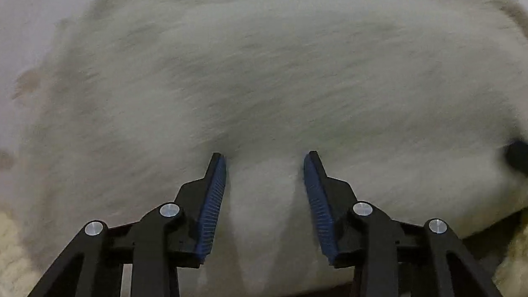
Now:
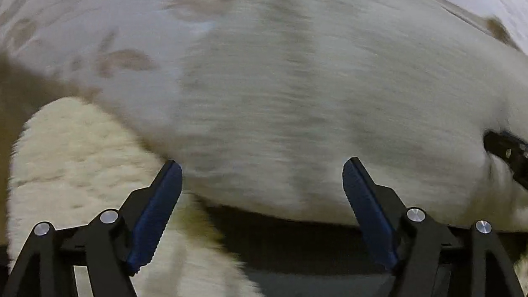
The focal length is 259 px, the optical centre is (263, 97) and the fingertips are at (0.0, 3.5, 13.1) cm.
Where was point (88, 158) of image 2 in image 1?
out of view
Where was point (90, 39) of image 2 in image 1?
out of view
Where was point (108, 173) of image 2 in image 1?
[11, 268]
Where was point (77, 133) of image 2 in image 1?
out of view
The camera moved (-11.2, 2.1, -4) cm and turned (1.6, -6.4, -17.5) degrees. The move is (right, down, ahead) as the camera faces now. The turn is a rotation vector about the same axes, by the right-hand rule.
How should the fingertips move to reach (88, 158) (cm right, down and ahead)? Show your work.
Match in image 1: out of view, so can't triangulate
Depth by eye: about 14.4 cm
Right of the camera: about -12.1 cm
Down from the camera: about 4.2 cm
From the fingertips = (right, down, depth) - fingertips = (-12.1, 4.2, 14.4) - (0.0, 3.5, 13.1) = (-12.1, 0.7, 1.3) cm
Between the fingers? no
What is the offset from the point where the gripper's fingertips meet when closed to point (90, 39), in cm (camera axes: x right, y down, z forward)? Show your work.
Match in image 1: out of view, so can't triangulate
Depth by eye: about 20.1 cm
Right of the camera: about -16.5 cm
Down from the camera: about -5.4 cm
From the fingertips = (right, down, depth) - fingertips = (-16.5, -5.4, 20.1) - (0.0, 3.5, 13.1) = (-16.5, -8.9, 7.0) cm
Between the fingers? no
